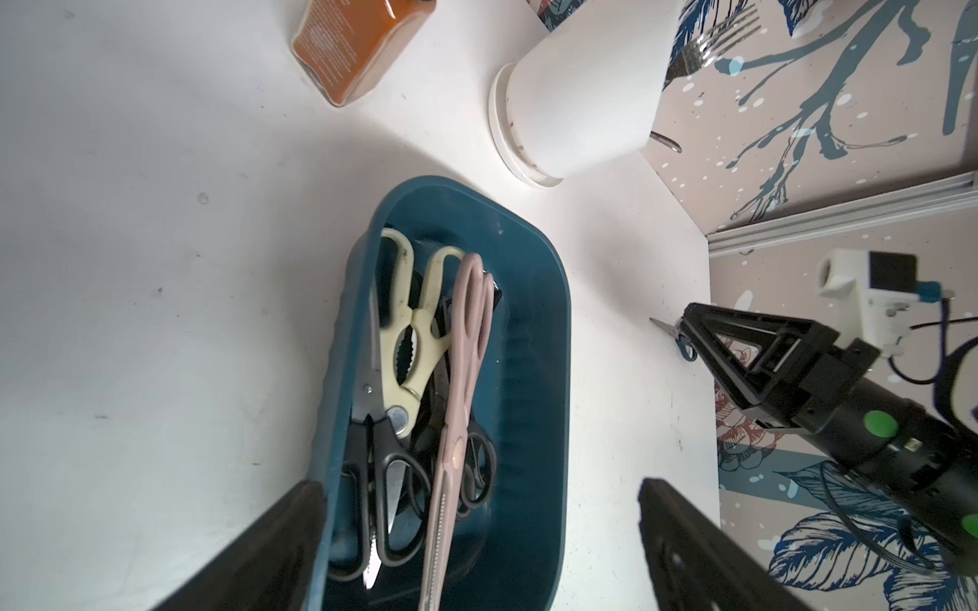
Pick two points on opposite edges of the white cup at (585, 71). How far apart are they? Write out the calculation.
True span ≈ 11.3 cm
Edges: (553, 31), (643, 145)
Span in the image = √((643 − 553)² + (145 − 31)²) = 145 px
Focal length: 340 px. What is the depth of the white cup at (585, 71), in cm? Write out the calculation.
Distance = focal length × true span ÷ span in the image = 340 × 11.3 ÷ 145 = 26.5 cm
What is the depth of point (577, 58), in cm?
25.7
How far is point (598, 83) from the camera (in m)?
0.25
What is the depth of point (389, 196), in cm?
17.3
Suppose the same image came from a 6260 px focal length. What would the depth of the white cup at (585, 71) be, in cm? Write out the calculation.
Distance = focal length × true span ÷ span in the image = 6260 × 11.3 ÷ 145 = 487.8 cm
